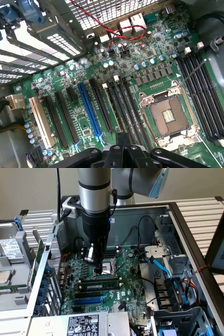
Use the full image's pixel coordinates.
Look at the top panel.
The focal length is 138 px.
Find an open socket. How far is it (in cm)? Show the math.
Location: (171, 117)
Edges: (160, 92), (179, 145)
Size in the image = sqrt((179 - 160)**2 + (145 - 92)**2) = 56 px
True size ~ 8.7 cm
Distance = focal length * true size / size in the image = 138 * 8.7 / 56 = 21.4 cm
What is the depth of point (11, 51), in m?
0.14
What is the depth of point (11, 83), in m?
0.24
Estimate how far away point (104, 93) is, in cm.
22.9
